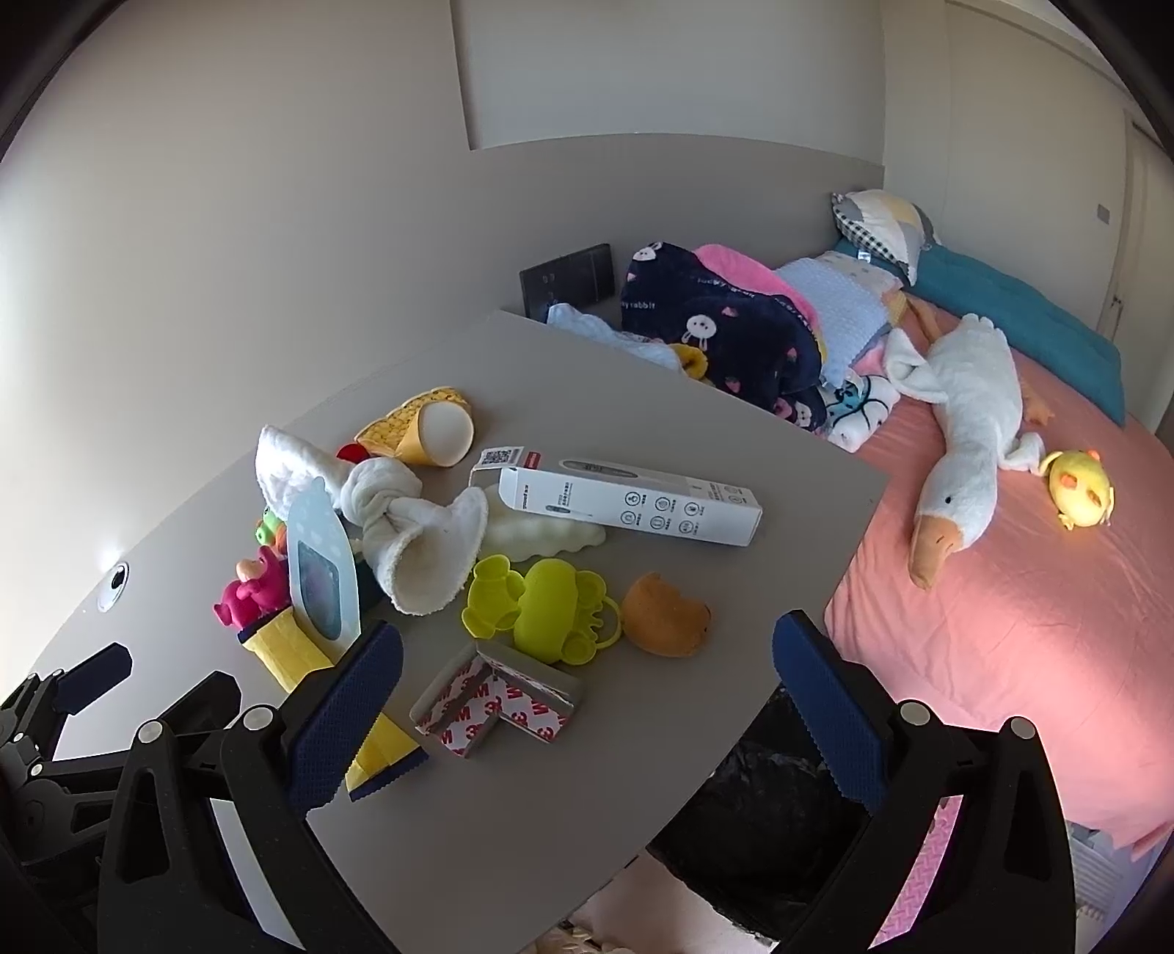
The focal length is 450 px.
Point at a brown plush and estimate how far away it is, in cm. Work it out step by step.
Pixel: (666, 624)
Edges: (644, 649), (679, 593)
Size in the image = sqrt((679 - 644)^2 + (649 - 593)^2) = 66 px
Physical size: about 3.3 cm
Depth = focal length * physical size / size in the image = 450 * 3.3 / 66 = 22.5 cm
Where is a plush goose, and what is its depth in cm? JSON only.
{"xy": [952, 369], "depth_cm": 68.8}
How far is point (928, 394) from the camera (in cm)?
70.9
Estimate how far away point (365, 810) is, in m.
0.166
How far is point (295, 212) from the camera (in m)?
0.306
